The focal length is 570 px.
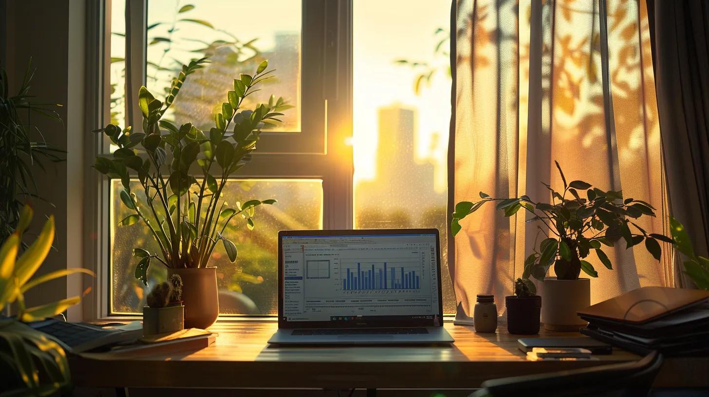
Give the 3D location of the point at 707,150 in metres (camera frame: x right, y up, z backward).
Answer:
(1.10, 0.15, -1.78)

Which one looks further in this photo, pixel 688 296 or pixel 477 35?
pixel 477 35

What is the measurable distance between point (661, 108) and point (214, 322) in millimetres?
1570

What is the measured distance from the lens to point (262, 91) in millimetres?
2102

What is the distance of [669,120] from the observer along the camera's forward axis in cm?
180

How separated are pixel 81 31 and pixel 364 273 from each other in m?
1.40

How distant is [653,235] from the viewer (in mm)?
1633

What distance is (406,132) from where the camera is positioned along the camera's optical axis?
6.84 feet

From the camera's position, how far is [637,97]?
1863mm

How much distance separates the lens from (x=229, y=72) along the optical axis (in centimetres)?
211

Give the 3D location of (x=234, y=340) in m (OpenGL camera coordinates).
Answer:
(-0.33, -0.40, -1.60)

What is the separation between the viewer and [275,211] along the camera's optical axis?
2086 mm

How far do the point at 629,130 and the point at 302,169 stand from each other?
43.8 inches

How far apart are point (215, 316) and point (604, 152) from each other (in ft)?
4.33

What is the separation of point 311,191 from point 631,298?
3.61ft

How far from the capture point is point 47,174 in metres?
1.99

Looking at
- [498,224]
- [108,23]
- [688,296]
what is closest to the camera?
[688,296]

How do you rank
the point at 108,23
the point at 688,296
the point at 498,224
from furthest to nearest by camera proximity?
1. the point at 108,23
2. the point at 498,224
3. the point at 688,296

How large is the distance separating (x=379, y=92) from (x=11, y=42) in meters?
1.32

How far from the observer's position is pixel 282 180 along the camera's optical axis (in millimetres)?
2092

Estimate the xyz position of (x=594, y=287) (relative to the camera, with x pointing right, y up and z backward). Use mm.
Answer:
(769, -287, -1837)

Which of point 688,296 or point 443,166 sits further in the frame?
point 443,166
